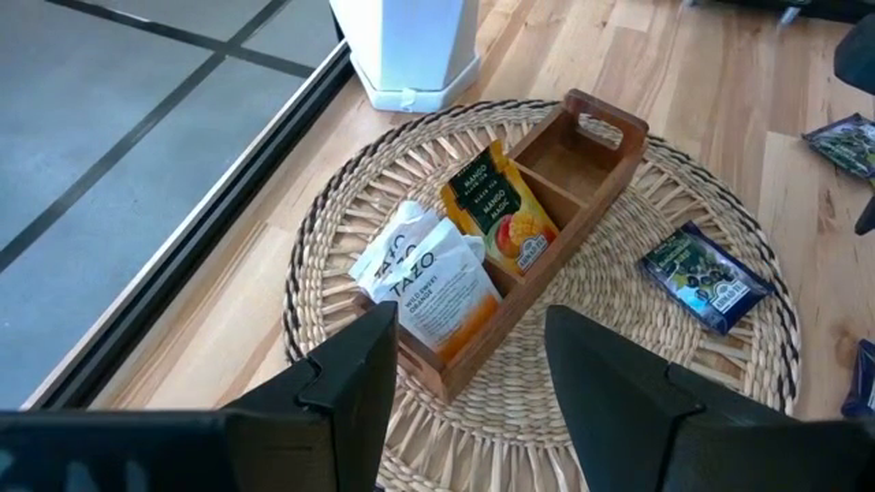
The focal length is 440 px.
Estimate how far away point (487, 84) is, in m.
0.46
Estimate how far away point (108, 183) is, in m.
1.61
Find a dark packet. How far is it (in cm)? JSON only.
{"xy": [715, 286], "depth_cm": 31.8}
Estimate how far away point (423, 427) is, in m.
0.28
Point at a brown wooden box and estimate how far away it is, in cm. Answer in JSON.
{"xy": [576, 170], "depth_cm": 38.4}
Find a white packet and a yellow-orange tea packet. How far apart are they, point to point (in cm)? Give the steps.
White packet: at (439, 284), depth ≈ 26.2 cm
Yellow-orange tea packet: at (496, 212), depth ≈ 30.9 cm
Difference in the image plane ≈ 6.1 cm
Depth difference = 30.9 − 26.2 = 4.7 cm
Distance = √(difference in the image plane² + depth difference²) = √(6.1² + 4.7²) = 7.7 cm
